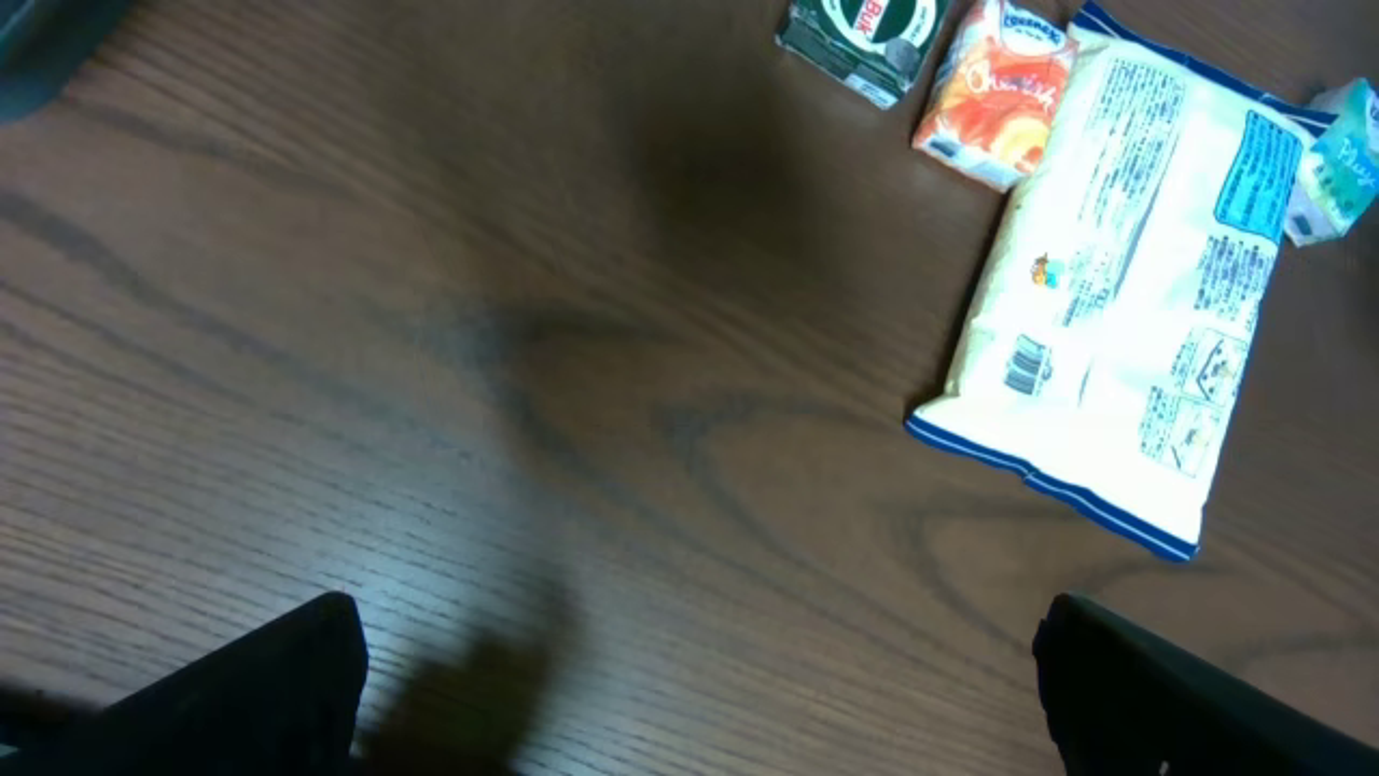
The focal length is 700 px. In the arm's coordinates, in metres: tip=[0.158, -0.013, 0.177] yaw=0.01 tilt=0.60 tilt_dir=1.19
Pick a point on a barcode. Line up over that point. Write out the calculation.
Barcode: at (1026, 365)
Going straight down, the gripper lands at: (572, 517)
Error right in the picture ~ 0.186 m
Error up in the picture ~ 0.063 m
Picture right, in the arm's axes = (cos(yaw), sin(yaw)) = (cos(0.01), sin(0.01)) = (1.000, 0.010)
Picture up, in the arm's axes = (-sin(yaw), cos(yaw)) = (-0.010, 1.000)
Move = error right * picture right + error up * picture up = 0.186 * (1.000, 0.010) + 0.063 * (-0.010, 1.000) = (0.185, 0.065) m
Target = tip + move = (0.158, -0.013) + (0.185, 0.065) = (0.343, 0.052) m
Distance to move = sqrt(0.185**2 + 0.065**2) = 0.196 m
Lined up to begin with (within 0.02 m)? 0.196 >= 0.02, so no
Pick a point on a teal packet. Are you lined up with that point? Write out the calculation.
Teal packet: at (865, 39)
Going straight down, the gripper lands at: (572, 517)
Error right in the picture ~ 0.113 m
Error up in the picture ~ 0.198 m
Picture right, in the arm's axes = (cos(yaw), sin(yaw)) = (cos(0.01), sin(0.01)) = (1.000, 0.010)
Picture up, in the arm's axes = (-sin(yaw), cos(yaw)) = (-0.010, 1.000)
Move = error right * picture right + error up * picture up = 0.113 * (1.000, 0.010) + 0.198 * (-0.010, 1.000) = (0.111, 0.199) m
Target = tip + move = (0.158, -0.013) + (0.111, 0.199) = (0.269, 0.186) m
Distance to move = sqrt(0.111**2 + 0.199**2) = 0.228 m
Lined up (within 0.02 m)? 0.228 >= 0.02, so no
